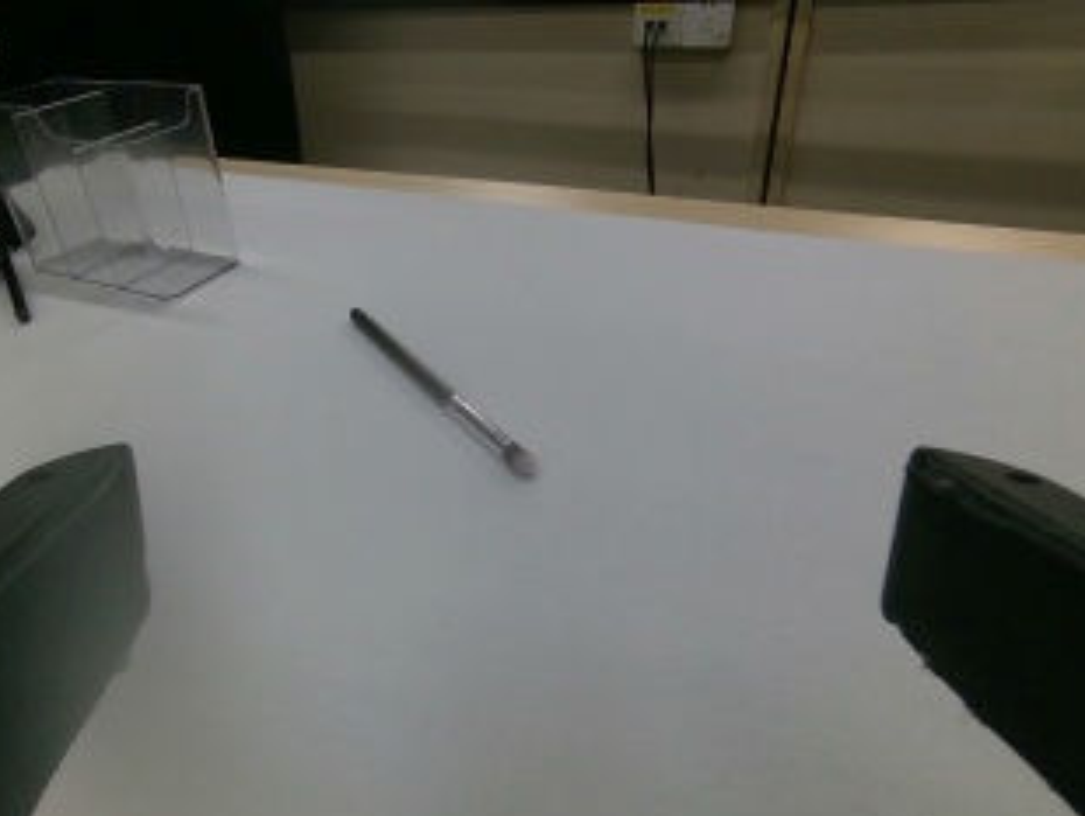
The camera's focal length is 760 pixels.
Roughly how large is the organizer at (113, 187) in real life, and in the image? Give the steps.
Physical span ≈ 12.6 cm
Edges: (84, 83), (133, 295)
Span in the image = √((133 − 84)² + (295 − 83)²) = 218 px
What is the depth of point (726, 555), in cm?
22.7
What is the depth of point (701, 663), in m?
0.196
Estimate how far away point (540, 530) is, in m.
0.243
